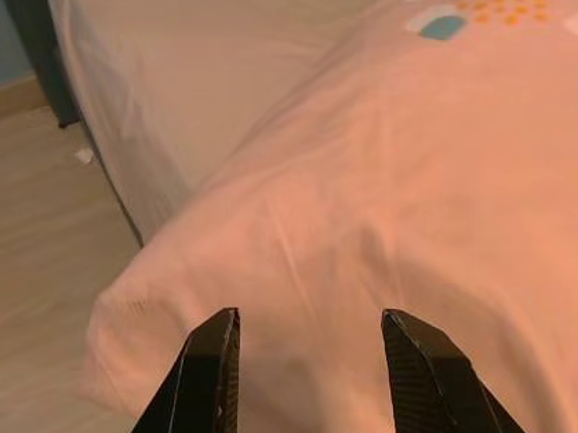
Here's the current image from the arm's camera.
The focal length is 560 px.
Along the camera's viewing axis, the point at (476, 109) is 11 inches out.
In this image, the point at (322, 127) is behind the point at (155, 429) by roughly 9 inches.
The distance separating the point at (180, 363) and the point at (553, 361) is roughly 7 inches.
From the viewpoint of this photo, the point at (100, 135) is 28 inches away.
Of the point at (553, 361) and the pillow located at (433, 163), the one with the larger depth is the pillow located at (433, 163).
The camera is separated from the point at (377, 188) by 11 inches.
